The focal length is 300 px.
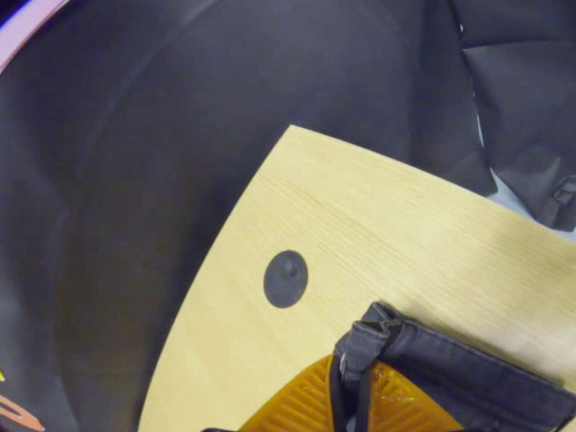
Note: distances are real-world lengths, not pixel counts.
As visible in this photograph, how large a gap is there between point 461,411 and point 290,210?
0.780ft

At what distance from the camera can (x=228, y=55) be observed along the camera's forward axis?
283 millimetres

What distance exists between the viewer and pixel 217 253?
0.358 m

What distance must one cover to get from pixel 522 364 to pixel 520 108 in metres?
0.657

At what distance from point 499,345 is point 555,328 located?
35mm

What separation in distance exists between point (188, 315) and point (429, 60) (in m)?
0.575

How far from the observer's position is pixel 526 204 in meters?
0.669

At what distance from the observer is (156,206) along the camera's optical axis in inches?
12.78

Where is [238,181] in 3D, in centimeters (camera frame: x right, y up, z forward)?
(-6.5, 5.1, 37.3)

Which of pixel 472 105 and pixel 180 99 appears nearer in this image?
pixel 180 99

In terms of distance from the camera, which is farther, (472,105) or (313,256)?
(472,105)

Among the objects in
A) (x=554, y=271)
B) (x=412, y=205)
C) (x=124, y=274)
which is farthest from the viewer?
(x=124, y=274)

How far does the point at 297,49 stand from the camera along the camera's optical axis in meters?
0.309

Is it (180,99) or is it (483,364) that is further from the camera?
(180,99)

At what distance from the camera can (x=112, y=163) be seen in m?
0.272

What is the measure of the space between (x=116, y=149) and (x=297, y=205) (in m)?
0.210

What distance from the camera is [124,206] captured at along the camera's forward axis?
0.984 ft

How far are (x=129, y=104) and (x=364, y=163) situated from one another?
25.2 centimetres

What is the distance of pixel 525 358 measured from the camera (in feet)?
0.325

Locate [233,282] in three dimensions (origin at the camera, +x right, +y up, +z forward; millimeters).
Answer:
(-62, -81, 311)

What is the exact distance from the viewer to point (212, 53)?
0.274m

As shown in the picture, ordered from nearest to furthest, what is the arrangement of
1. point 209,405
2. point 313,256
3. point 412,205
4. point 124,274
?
point 412,205 < point 313,256 < point 209,405 < point 124,274

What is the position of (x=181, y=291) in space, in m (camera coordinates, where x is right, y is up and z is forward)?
(-0.158, -0.119, 0.392)
